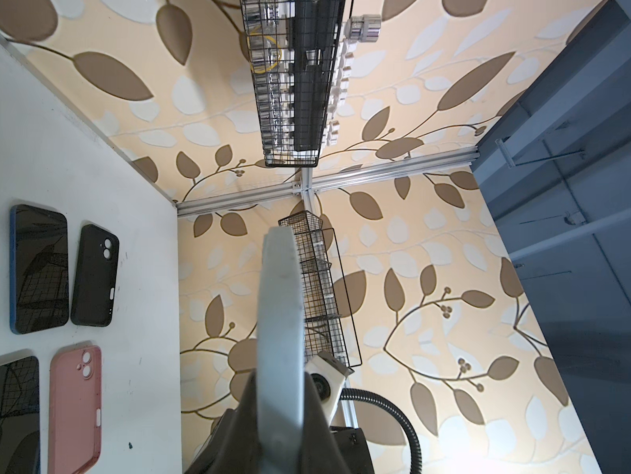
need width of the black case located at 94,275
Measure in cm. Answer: Just about 7.1 centimetres.
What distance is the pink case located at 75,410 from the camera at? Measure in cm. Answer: It's roughly 35.9 centimetres from the lens.
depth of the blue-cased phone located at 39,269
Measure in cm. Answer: It's about 33.8 centimetres away.
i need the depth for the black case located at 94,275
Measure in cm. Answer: I'd say 42.9 centimetres.
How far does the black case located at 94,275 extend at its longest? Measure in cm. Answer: My estimate is 15.3 centimetres.
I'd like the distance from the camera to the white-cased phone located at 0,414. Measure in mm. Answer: It's about 273 millimetres away.
